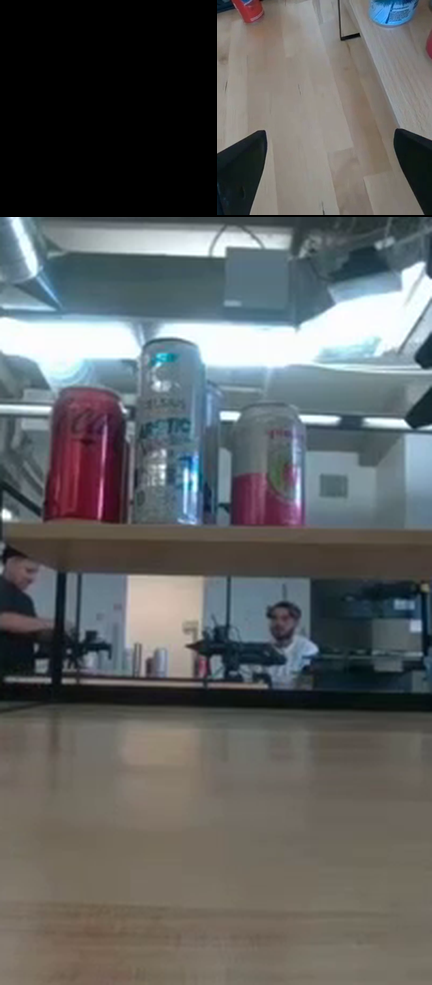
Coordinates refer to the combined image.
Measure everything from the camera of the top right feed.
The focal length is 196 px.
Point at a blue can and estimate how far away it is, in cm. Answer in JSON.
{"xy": [392, 12], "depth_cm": 22.4}
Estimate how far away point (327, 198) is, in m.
0.293
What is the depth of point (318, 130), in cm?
34.7
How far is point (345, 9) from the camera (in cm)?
48.1
